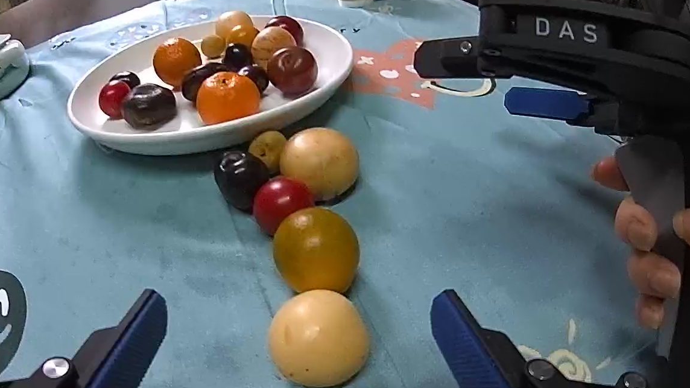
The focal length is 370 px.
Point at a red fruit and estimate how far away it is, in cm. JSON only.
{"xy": [282, 196], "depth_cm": 18.4}
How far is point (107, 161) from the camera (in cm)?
26.1
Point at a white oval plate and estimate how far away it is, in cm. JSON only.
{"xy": [184, 133], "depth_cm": 21.2}
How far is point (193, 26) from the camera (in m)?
0.395
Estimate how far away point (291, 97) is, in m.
0.292
